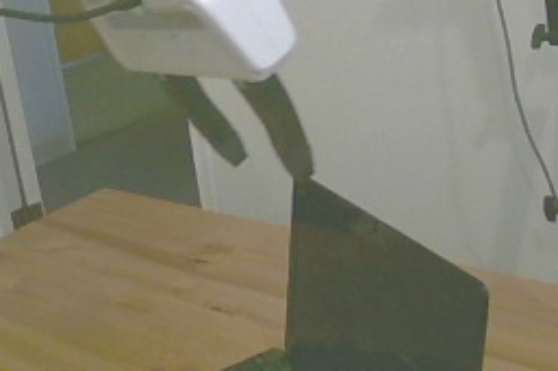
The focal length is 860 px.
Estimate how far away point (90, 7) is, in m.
0.633
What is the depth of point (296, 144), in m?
0.581
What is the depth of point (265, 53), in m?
0.505
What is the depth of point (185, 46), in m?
0.557
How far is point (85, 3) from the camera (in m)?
0.633
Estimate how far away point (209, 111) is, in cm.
64.9
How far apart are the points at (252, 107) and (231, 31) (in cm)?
8.2
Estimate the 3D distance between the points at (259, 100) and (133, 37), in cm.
11.5
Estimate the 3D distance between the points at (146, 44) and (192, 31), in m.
0.075
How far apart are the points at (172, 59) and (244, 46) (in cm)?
10.0
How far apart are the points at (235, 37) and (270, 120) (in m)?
0.086
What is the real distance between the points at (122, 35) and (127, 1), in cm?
7.6
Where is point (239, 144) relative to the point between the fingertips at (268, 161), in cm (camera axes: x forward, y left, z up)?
3.4, 2.1, 1.1
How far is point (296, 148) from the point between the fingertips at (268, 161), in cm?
5.4
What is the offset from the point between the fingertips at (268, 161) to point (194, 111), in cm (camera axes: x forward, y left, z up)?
1.1, 5.5, 3.7
